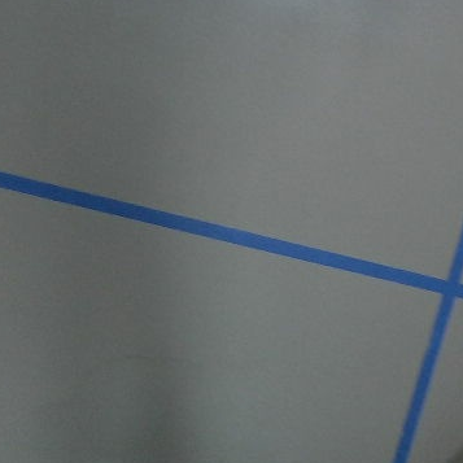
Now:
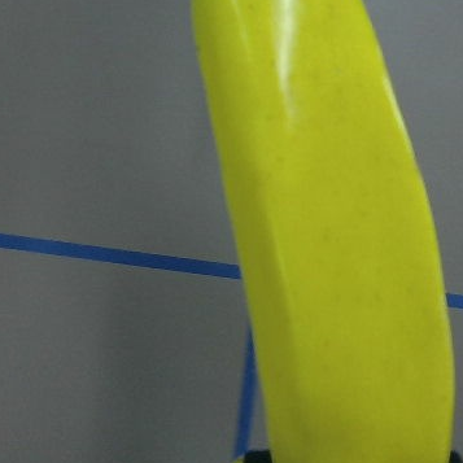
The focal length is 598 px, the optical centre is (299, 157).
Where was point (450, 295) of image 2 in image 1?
[62, 187]
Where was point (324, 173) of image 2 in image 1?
out of view
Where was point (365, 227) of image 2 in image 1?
out of view
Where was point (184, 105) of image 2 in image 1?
out of view
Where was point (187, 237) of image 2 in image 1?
out of view
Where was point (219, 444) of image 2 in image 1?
out of view
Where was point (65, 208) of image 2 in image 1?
out of view
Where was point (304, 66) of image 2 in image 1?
out of view
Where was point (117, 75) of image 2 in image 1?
out of view
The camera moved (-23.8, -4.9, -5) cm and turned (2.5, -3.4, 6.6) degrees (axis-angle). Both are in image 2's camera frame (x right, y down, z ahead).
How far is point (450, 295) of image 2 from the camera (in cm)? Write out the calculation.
Same point in image 1: (62, 187)
Lens distortion: small
With the camera's turn undone = (62, 187) rotated by (-2.5, 3.4, -6.6) degrees = (108, 237)
Shift in x = 108 − 450 = -342 px
Pixels from centre = 108 − 299 = -191 px
Depth = (focal length × move right − pixels from centre × move ahead) ÷ shift = (598 × (-23.8) − (-191) × (-5)) ÷ (-342) = (-14232.4 − 955) ÷ (-342) = -15187.4 ÷ (-342) = 44.4 cm
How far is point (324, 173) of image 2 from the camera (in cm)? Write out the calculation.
Same point in image 1: out of view, so can't triangulate
Depth by eye ≈ 10.8 cm
